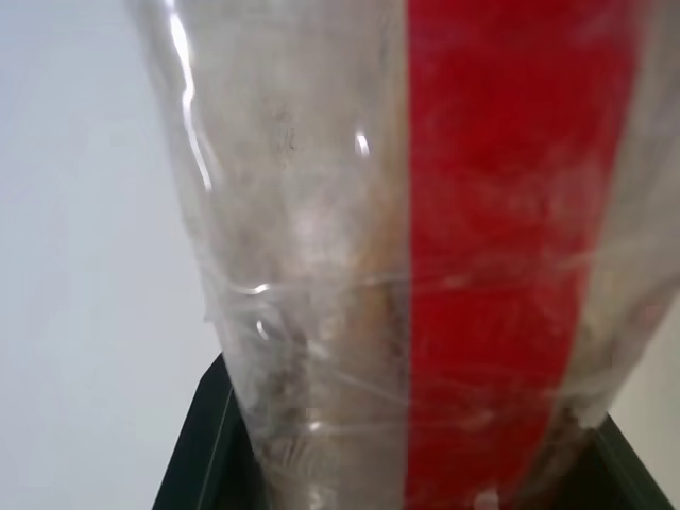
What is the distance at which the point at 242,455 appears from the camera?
6.6 centimetres

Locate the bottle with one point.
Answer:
[425,266]

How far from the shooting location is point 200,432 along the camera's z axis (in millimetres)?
63

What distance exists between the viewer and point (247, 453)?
6.8 cm

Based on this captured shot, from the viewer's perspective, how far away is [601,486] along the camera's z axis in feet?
0.21
